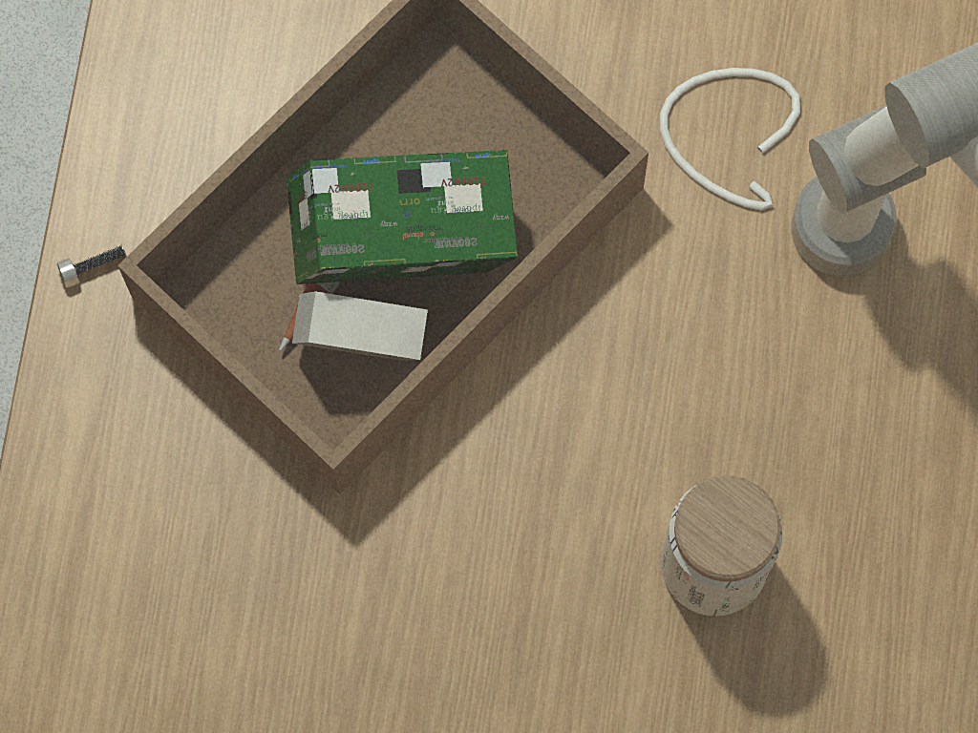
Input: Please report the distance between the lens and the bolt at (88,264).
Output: 1.95 m
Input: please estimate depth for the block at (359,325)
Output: 1.88 m
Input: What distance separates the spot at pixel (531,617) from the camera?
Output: 1.90 m
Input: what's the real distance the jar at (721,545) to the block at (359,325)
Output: 0.29 m
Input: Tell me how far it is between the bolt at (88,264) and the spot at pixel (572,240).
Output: 0.33 m
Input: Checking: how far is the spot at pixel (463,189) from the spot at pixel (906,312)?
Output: 0.32 m
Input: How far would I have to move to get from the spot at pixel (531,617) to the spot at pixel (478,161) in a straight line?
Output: 0.31 m
